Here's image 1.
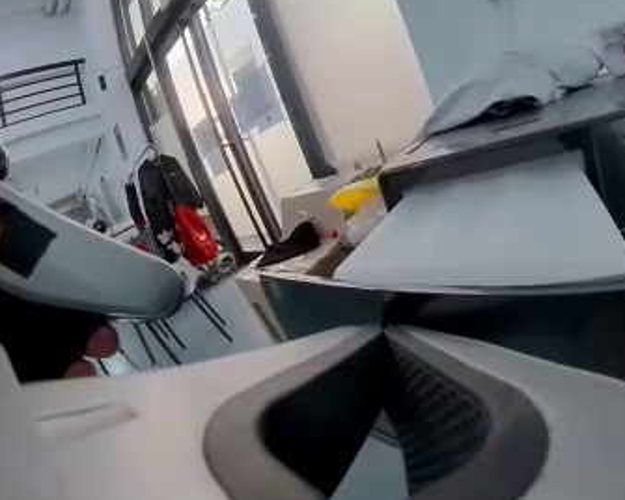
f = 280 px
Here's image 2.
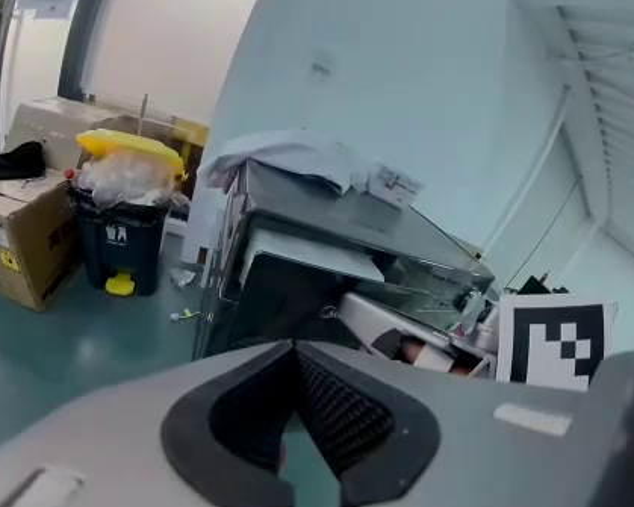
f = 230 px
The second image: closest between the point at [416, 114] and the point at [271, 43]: point at [271, 43]
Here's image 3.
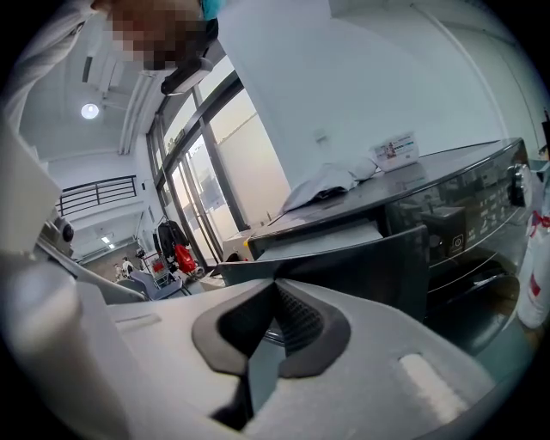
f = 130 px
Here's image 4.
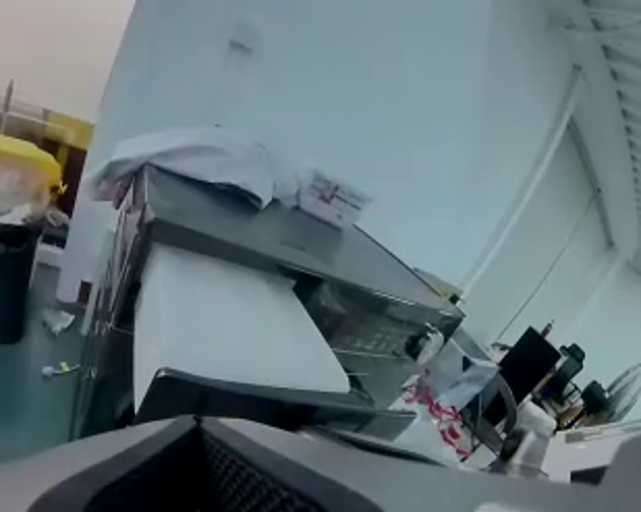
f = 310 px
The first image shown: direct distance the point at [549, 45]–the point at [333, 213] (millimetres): 1067
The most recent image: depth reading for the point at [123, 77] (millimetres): 763
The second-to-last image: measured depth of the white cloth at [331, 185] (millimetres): 283
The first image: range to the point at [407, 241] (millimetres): 177
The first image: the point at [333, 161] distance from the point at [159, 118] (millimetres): 2449
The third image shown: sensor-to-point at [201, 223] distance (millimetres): 2178
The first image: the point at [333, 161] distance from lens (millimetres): 1787
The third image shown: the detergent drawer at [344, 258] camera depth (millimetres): 93
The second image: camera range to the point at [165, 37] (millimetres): 736
